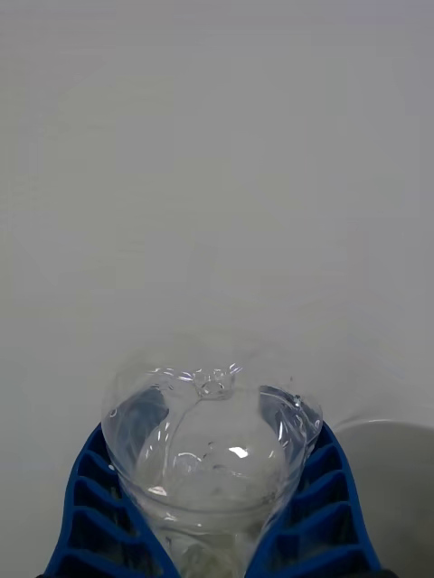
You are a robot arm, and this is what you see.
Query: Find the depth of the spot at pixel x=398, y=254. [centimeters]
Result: Approximately 35.7 cm.
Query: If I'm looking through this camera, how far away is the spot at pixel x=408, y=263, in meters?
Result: 0.361 m.
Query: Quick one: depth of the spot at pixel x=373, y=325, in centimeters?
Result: 36.0 cm.
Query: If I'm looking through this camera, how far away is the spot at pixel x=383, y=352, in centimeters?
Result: The depth is 37.1 cm.
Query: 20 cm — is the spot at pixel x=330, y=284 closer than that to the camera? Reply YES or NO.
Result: NO.
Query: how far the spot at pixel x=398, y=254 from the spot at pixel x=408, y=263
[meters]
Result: ~0.016 m
